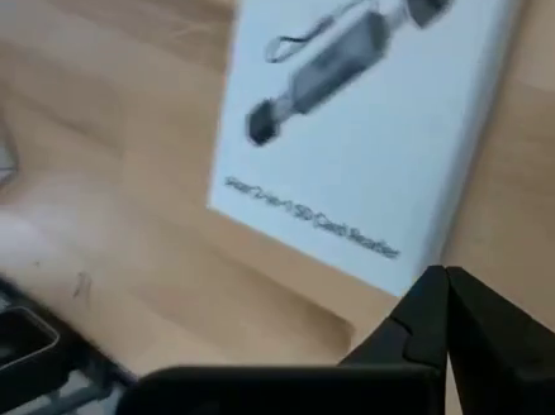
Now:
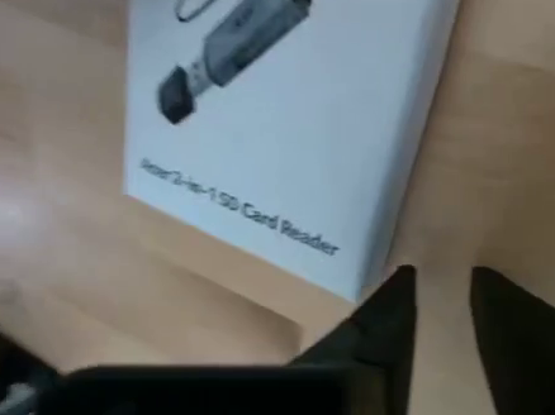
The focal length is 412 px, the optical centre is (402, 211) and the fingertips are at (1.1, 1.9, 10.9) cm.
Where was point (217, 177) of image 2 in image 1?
[293, 190]
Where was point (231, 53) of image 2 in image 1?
[316, 87]
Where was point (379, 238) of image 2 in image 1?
[433, 245]
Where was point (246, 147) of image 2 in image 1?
[323, 165]
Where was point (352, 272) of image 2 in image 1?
[409, 274]
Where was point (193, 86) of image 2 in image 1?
[279, 114]
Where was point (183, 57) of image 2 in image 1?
[270, 91]
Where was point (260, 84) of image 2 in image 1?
[340, 113]
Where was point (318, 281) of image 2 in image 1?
[377, 282]
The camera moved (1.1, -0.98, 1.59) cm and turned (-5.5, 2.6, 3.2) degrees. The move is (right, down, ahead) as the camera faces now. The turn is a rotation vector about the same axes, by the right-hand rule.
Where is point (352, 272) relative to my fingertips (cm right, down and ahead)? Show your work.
Same point in image 1: (409, 274)
Lens distortion: small
Without the rotation = (409, 274) rotated by (5.5, -2.6, -3.2) degrees = (393, 234)
Disparity in x = 393 − 352 = 41 px
Pixels from centre = 393 − 402 = -9 px
Depth = (focal length × move right − pixels from centre × move ahead) ÷ disparity = (412 × 1.1 − (-9) × 1.59) ÷ 41 = (453.2 − (-14.31)) ÷ 41 = 467.51 ÷ 41 = 11.4 cm
Right of the camera = (x − centre x) × depth ÷ focal length = (352 − 402) × 11.4 ÷ 412 = -1.4 cm
Down from the camera = (y − centre y) × depth ÷ focal length = (272 − 211) × 11.4 ÷ 412 = 1.7 cm
Offset = (right, down, depth) − fingertips = (-1.4, 1.7, 11.4) − (1.1, 1.9, 10.9) = (-2.5, -0.2, 0.5) cm
Between the fingers? maybe
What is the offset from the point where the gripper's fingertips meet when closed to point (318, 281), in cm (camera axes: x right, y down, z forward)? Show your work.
Same point in image 1: (377, 282)
Lens distortion: small
Without the rotation = (377, 282) rotated by (5.5, -2.6, -3.2) degrees = (361, 244)
Disparity in x = 361 − 318 = 43 px
Pixels from centre = 361 − 402 = -41 px
Depth = (focal length × move right − pixels from centre × move ahead) ÷ disparity = (412 × 1.1 − (-41) × 1.59) ÷ 43 = (453.2 − (-65.19)) ÷ 43 = 518.39 ÷ 43 = 12.1 cm
Right of the camera = (x − centre x) × depth ÷ focal length = (318 − 402) × 12.1 ÷ 412 = -2.5 cm
Down from the camera = (y − centre y) × depth ÷ focal length = (281 − 211) × 12.1 ÷ 412 = 2.1 cm
Offset = (right, down, depth) − fingertips = (-2.5, 2.1, 12.1) − (1.1, 1.9, 10.9) = (-3.6, 0.2, 1.2) cm
Between the fingers? maybe
